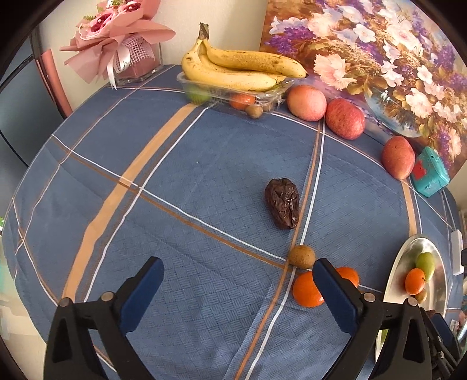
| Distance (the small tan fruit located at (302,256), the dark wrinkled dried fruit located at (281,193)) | 67 mm. |
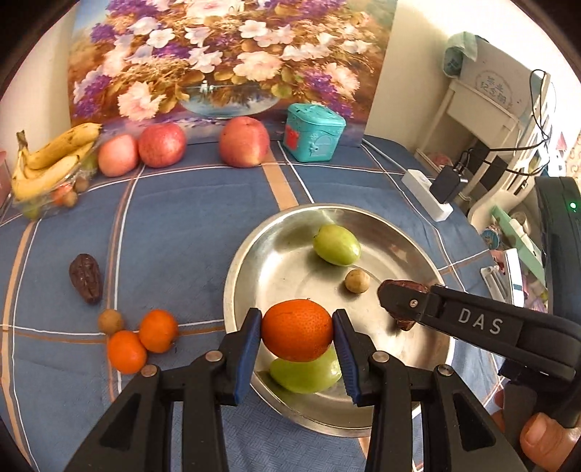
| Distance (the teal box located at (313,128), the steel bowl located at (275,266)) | 215 mm. |
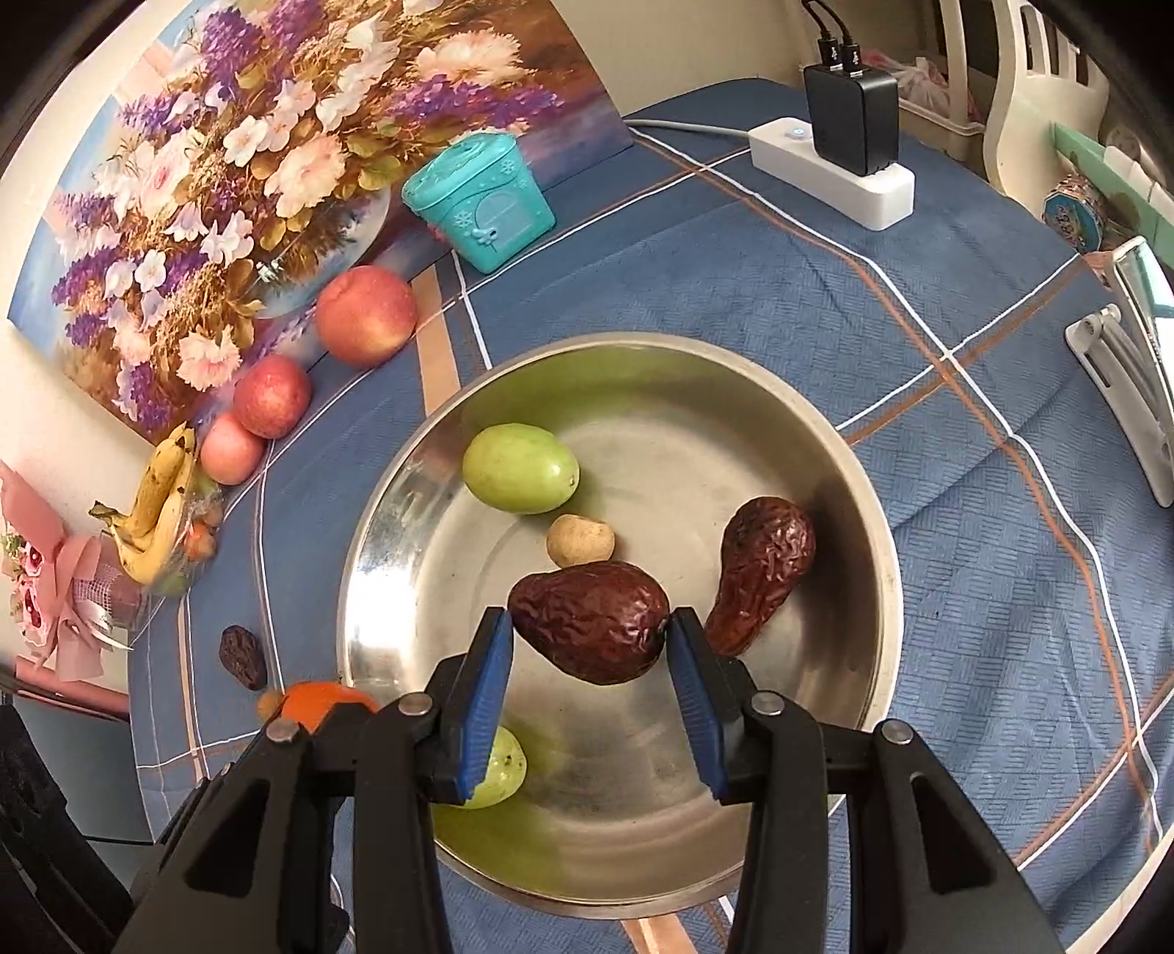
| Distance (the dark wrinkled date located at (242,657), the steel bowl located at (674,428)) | 327 mm. |
